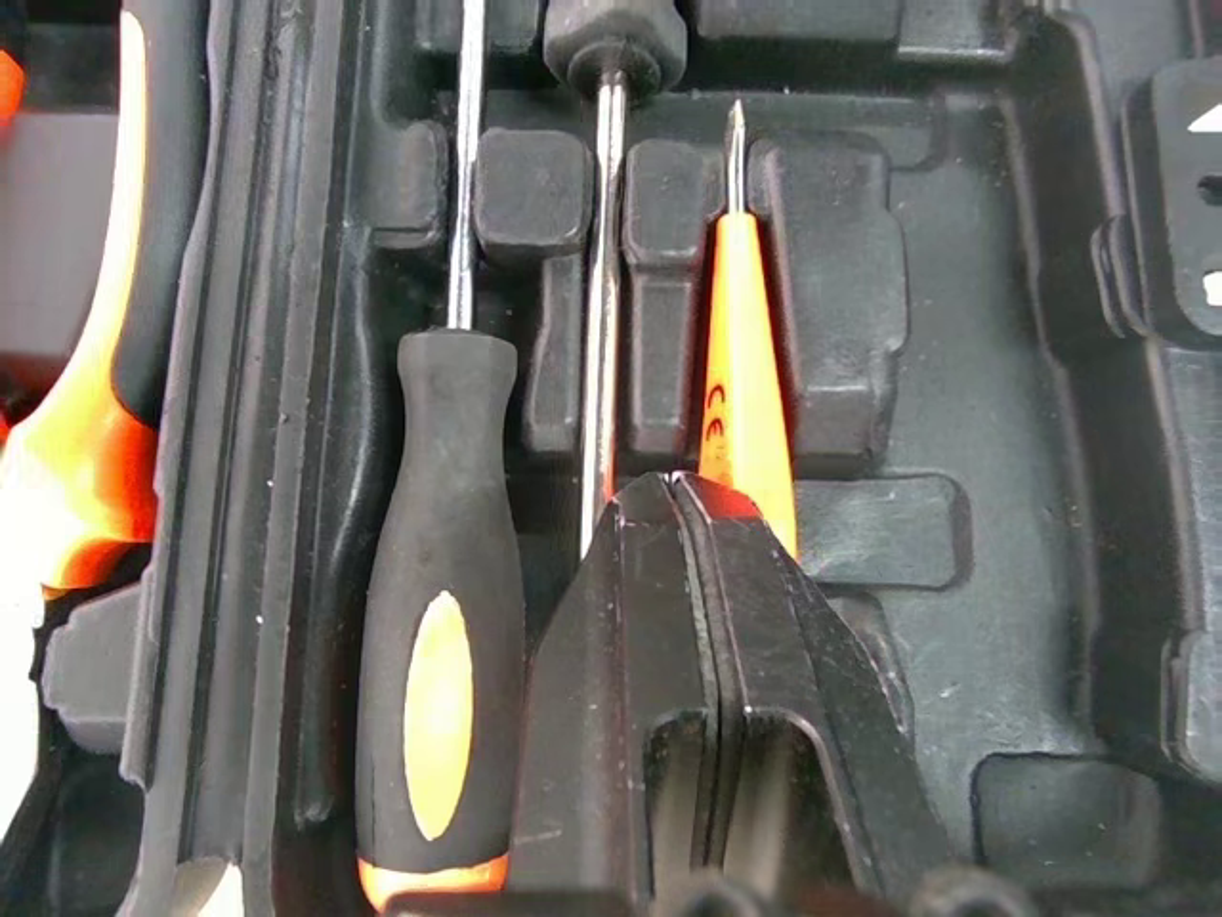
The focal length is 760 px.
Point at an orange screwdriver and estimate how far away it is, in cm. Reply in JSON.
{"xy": [747, 354], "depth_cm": 10.6}
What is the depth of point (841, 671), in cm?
6.3
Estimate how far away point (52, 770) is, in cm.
9.9
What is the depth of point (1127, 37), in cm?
11.5
